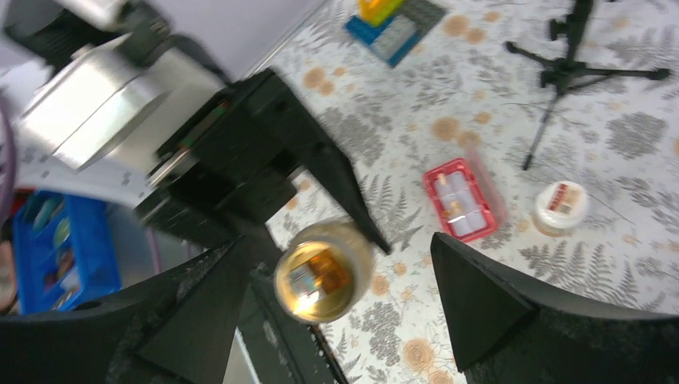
Q1. Tell me the distance from the camera to the spot at pixel (x=122, y=362). Answer in a sentence.
A1. Measured from the camera, the spot at pixel (x=122, y=362) is 63mm away.

Q2. Tell me the distance from the camera to the spot at pixel (x=660, y=306). Answer in a sentence.
A2. Measured from the camera, the spot at pixel (x=660, y=306) is 372mm away.

Q3. Tell me the distance from the camera to the spot at pixel (x=490, y=41). Answer in a sentence.
A3. Measured from the camera, the spot at pixel (x=490, y=41) is 531mm away.

Q4. Tell me the distance from the camera to the spot at pixel (x=304, y=215). Answer in a sentence.
A4. Measured from the camera, the spot at pixel (x=304, y=215) is 593mm away.

Q5. Tell me the distance from the camera to the spot at pixel (x=168, y=170). Answer in a sentence.
A5. Measured from the camera, the spot at pixel (x=168, y=170) is 176mm away.

Q6. Tell me the distance from the camera to the spot at pixel (x=451, y=194). Answer in a sentence.
A6. Measured from the camera, the spot at pixel (x=451, y=194) is 491mm away.

Q7. depth from camera for the spot at pixel (x=546, y=287)
Answer in a sentence.
A7. The range from the camera to the spot at pixel (x=546, y=287) is 87mm.

Q8. How far would I have to move to get from the spot at pixel (x=304, y=215) to the spot at pixel (x=451, y=194) in a straight line? Answer in a sentence.
A8. Measured in 3D, the distance from the spot at pixel (x=304, y=215) to the spot at pixel (x=451, y=194) is 245mm.

